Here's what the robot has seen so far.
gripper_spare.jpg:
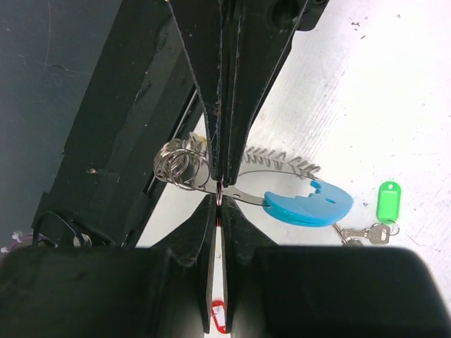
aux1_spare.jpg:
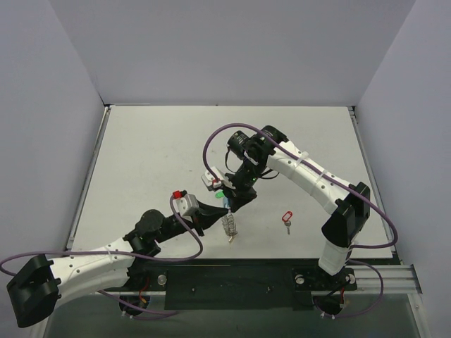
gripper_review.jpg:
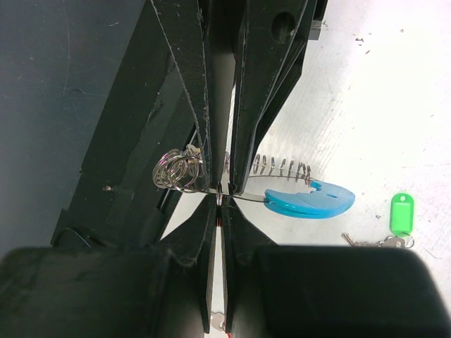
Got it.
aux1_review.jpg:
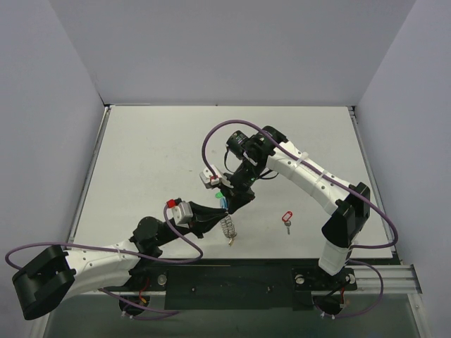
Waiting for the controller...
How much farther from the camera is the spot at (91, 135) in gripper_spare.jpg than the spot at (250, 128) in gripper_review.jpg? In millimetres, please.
262 mm
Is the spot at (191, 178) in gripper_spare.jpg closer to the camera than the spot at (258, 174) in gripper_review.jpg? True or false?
true
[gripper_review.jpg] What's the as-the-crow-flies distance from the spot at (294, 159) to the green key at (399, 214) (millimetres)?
about 131 mm
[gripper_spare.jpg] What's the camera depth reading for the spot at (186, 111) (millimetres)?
about 352 mm
